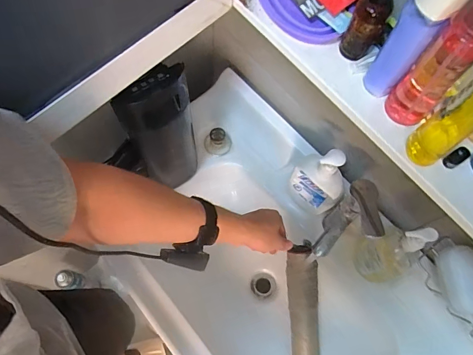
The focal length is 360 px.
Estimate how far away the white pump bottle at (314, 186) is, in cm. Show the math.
Endpoints: (316, 153), (316, 215)
Actual span ≈ 11.7 cm
Span in the image = 215 − 153 = 62 px
Depth = focal length × actual span ÷ span in the image = 360 × 11.7 ÷ 62 = 67.9 cm
